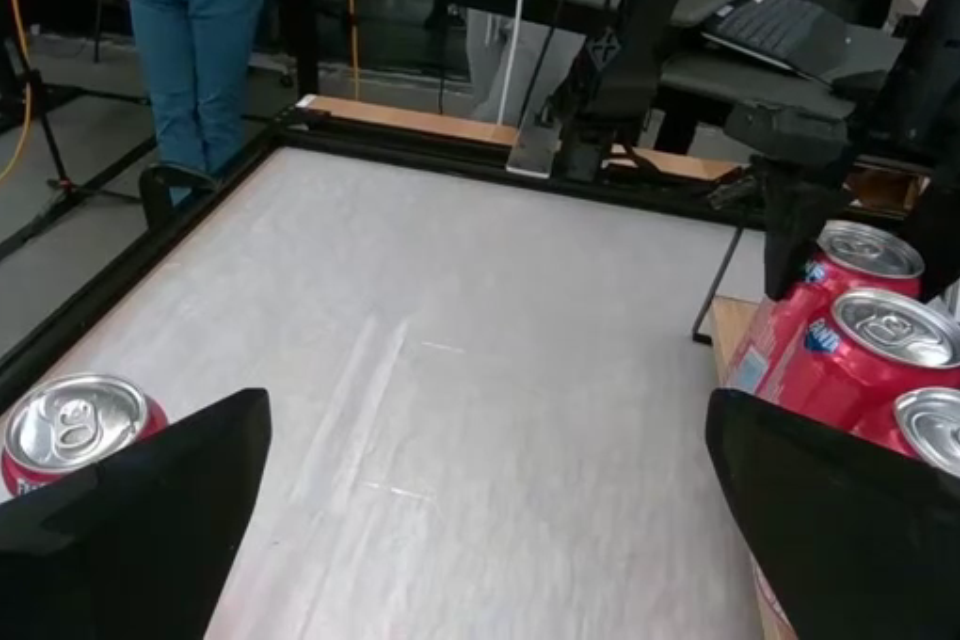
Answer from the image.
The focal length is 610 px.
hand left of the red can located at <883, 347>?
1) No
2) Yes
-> 2) Yes
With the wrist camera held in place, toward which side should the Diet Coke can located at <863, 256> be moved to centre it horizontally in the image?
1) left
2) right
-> 1) left
